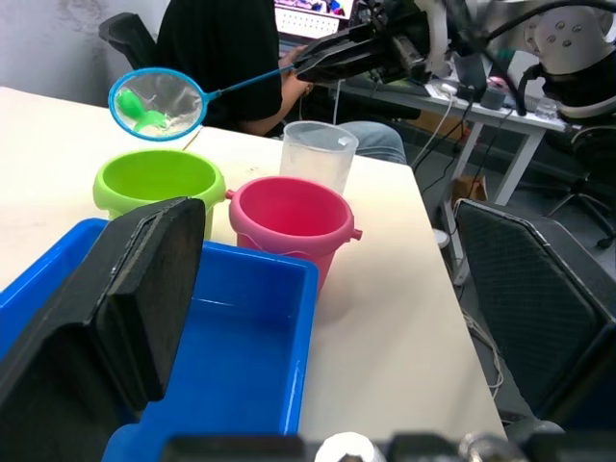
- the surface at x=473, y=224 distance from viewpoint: 89 mm
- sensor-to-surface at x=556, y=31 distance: 269 mm
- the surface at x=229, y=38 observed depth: 847 mm
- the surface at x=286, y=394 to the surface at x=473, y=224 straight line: 112 mm
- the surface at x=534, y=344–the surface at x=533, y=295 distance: 9 mm
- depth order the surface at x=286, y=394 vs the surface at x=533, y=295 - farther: The surface at x=286, y=394
